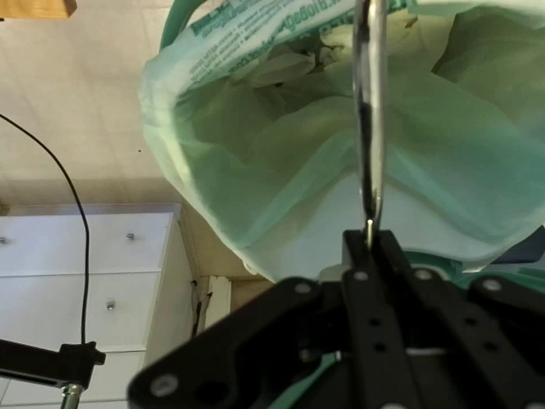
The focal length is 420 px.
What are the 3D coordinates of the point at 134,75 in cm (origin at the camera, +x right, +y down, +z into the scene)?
(-47.8, -45.0, 148.6)

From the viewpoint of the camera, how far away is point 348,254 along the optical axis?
5.93 inches

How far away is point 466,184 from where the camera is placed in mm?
295

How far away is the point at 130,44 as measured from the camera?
4.610 feet

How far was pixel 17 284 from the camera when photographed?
5.106 feet

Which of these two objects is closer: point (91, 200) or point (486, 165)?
point (486, 165)

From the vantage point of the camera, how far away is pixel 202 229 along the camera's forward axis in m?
2.090

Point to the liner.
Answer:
(294, 165)

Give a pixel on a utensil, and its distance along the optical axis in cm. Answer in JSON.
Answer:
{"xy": [370, 108], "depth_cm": 14.1}

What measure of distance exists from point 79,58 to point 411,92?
1395mm

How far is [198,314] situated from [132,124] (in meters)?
0.994

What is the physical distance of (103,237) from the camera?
1716mm

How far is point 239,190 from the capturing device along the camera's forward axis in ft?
0.943

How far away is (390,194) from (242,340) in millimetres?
235

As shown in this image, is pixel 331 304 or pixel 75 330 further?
pixel 75 330

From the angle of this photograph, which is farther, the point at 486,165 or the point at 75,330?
the point at 75,330

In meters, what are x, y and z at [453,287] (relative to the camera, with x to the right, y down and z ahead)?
(0.054, 0.025, 0.122)

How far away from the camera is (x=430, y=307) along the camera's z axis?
4.14 inches

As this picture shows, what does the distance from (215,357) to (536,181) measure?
0.847 feet
